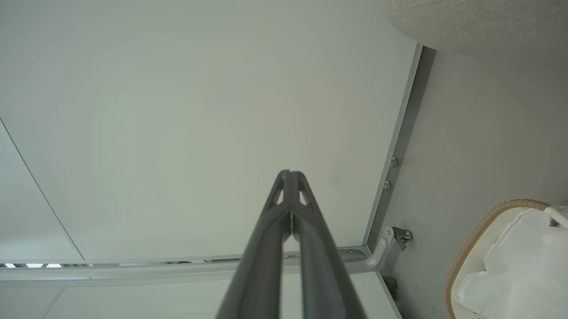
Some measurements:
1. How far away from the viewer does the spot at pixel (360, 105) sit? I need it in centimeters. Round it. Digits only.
64
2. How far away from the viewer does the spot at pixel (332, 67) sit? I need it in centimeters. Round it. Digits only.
58
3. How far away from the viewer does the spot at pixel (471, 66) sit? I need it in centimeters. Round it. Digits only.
50
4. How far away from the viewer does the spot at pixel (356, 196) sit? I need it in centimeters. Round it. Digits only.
81
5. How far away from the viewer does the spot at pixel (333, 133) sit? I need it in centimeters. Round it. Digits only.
68
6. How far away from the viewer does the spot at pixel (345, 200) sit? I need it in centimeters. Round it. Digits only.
81
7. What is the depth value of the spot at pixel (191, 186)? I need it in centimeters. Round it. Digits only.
71
